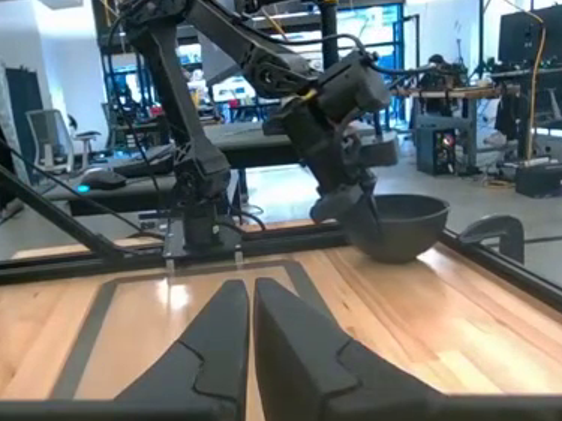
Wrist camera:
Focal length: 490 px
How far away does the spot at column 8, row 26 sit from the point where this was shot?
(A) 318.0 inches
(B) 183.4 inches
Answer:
B
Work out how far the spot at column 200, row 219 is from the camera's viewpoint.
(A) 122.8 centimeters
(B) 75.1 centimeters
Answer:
B
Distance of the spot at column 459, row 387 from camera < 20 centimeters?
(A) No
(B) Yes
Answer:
A
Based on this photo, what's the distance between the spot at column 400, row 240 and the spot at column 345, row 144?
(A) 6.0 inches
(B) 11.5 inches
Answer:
A
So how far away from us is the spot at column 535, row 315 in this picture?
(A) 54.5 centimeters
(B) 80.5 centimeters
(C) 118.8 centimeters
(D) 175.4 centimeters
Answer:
A
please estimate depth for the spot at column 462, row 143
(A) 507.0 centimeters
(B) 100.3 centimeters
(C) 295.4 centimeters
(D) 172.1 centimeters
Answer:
A
